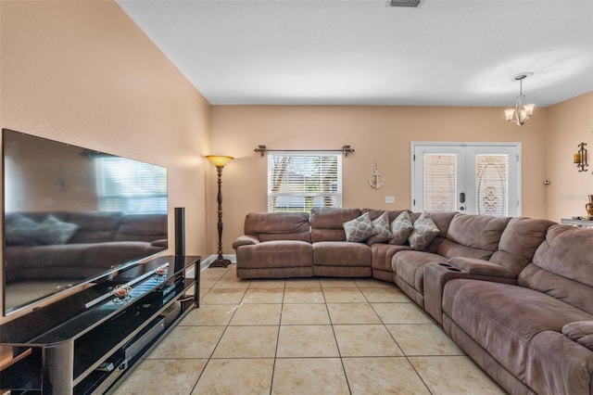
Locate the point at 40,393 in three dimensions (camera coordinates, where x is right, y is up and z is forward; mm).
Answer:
(-1220, -933, 1241)

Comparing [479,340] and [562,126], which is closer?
[479,340]

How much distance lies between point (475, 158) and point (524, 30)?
2.52 metres

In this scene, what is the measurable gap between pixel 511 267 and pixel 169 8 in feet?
12.0

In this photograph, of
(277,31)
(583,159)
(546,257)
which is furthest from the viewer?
(583,159)

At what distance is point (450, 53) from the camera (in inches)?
115

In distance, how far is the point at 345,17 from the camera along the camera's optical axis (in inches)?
91.9

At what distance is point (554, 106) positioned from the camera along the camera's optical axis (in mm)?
4527

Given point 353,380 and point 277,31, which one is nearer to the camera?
point 353,380

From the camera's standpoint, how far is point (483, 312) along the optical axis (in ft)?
5.56

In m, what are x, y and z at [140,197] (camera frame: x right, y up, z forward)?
(-1.28, 0.00, 2.14)

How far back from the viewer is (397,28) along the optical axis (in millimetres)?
2473

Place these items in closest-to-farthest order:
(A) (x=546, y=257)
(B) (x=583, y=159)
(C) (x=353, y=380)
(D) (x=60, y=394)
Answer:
(D) (x=60, y=394) → (C) (x=353, y=380) → (A) (x=546, y=257) → (B) (x=583, y=159)

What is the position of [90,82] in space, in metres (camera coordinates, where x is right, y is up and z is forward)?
(-1.48, 0.82, 1.87)

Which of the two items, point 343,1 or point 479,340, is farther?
point 343,1

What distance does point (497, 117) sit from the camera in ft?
15.2

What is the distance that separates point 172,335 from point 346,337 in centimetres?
144

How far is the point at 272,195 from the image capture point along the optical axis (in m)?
4.62

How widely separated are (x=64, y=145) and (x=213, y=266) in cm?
309

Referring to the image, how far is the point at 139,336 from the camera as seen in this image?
1850 millimetres

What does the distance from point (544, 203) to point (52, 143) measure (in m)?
6.59

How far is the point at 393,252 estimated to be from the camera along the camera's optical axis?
3.39 meters

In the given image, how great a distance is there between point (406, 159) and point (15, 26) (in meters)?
4.75
